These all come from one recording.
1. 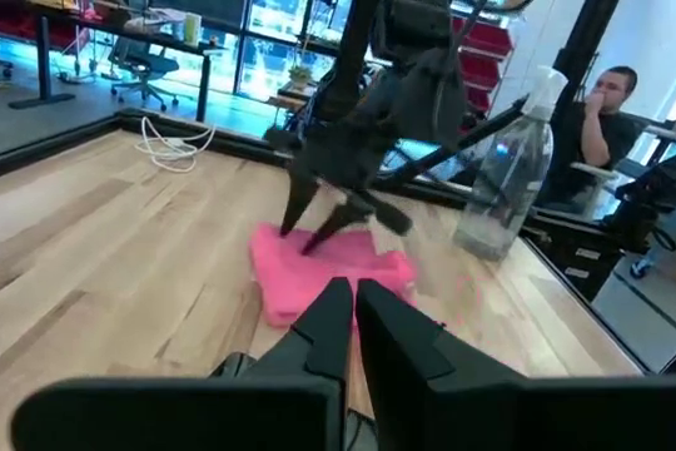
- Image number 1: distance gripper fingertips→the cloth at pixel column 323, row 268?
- 328 mm.
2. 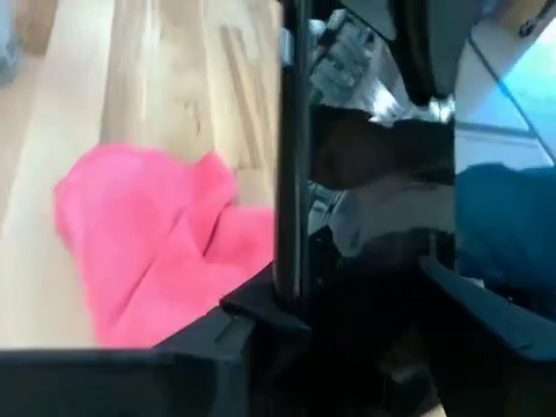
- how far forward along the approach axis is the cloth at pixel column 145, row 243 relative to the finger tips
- 142 mm.
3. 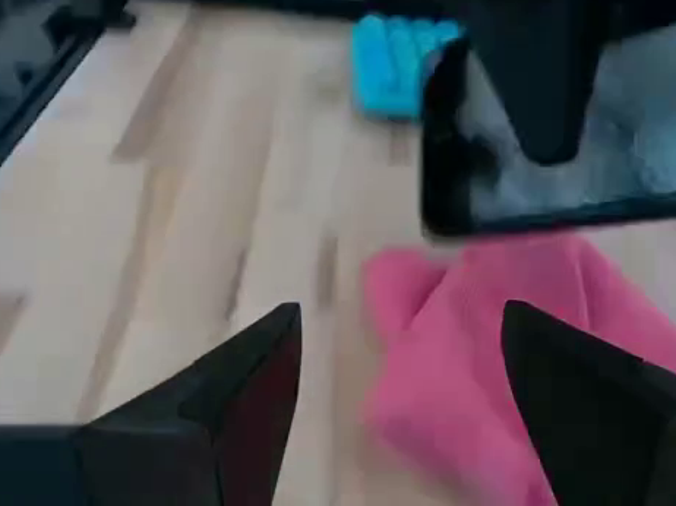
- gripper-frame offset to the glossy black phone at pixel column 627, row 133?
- 57 mm right, 40 mm up, 27 mm forward.
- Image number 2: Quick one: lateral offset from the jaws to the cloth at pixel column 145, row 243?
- 133 mm left.
